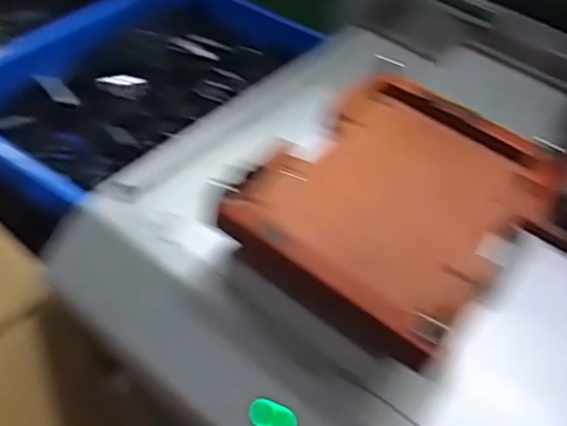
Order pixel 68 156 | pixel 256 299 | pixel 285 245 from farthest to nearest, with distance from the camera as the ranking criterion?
1. pixel 68 156
2. pixel 256 299
3. pixel 285 245

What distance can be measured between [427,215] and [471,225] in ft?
0.092

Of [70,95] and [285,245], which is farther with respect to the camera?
[70,95]

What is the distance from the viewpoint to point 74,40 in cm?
67.7

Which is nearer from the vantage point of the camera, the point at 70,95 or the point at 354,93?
the point at 354,93

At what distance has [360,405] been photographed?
0.333m

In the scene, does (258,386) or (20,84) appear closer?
(258,386)

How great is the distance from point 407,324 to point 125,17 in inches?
23.46

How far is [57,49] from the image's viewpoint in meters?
0.661

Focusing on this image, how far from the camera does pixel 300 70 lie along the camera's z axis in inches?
21.81

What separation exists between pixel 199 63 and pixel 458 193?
42.9 centimetres

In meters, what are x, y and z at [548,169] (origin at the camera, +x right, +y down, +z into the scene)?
(0.187, -0.031, 0.410)

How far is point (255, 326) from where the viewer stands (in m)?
0.361

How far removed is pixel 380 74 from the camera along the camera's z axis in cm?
45.5

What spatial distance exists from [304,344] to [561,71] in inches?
15.01

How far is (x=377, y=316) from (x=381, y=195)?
104 millimetres

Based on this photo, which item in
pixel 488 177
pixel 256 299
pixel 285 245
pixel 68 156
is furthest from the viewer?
pixel 68 156

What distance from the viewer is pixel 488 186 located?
0.397 meters

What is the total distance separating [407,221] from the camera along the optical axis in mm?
371

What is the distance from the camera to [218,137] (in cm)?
47.4

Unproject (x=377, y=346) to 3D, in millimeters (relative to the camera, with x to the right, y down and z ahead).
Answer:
(52, 74, 318)

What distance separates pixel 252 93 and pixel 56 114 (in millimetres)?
272

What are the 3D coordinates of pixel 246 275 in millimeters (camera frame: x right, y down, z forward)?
(-24, 41, 365)
